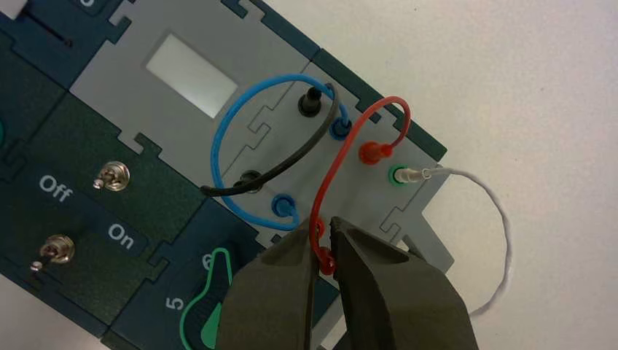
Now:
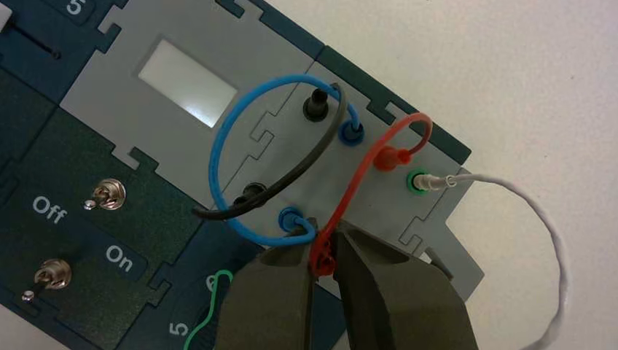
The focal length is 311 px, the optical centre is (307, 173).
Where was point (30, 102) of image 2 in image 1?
[40, 86]
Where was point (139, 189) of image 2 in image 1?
[142, 172]
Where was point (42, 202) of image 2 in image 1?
[49, 181]
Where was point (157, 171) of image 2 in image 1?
[160, 156]
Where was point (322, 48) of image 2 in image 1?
[317, 50]
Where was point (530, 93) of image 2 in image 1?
[505, 101]
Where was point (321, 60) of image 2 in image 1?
[316, 62]
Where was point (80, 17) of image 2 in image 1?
[92, 9]
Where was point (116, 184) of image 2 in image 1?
[121, 166]
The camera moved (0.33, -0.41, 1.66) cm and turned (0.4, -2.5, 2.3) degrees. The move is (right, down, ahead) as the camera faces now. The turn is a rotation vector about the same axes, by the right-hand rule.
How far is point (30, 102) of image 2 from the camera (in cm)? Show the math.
Match in image 1: (40, 86)
Lens distortion: small
Corrected for the turn = (40, 86) rotated by (-0.4, 2.5, -2.3) degrees = (60, 101)
Shift in x = 60 - 30 = 30 px
Pixels from centre = 60 - 307 = -247 px
Depth = (focal length * move right - pixels from centre * move ahead) / shift = (311 * 0.33 - (-247) * 1.66) / 30 = (102.63 - (-410.02)) / 30 = 512.65 / 30 = 17.1 cm
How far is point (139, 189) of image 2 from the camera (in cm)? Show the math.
Match in image 1: (142, 172)
Lens distortion: small
Corrected for the turn = (142, 172) rotated by (-0.4, 2.5, -2.3) degrees = (159, 180)
Shift in x = 159 - 139 = 20 px
Pixels from centre = 159 - 307 = -148 px
Depth = (focal length * move right - pixels from centre * move ahead) / shift = (311 * 0.33 - (-148) * 1.66) / 20 = (102.63 - (-245.68)) / 20 = 348.31 / 20 = 17.4 cm
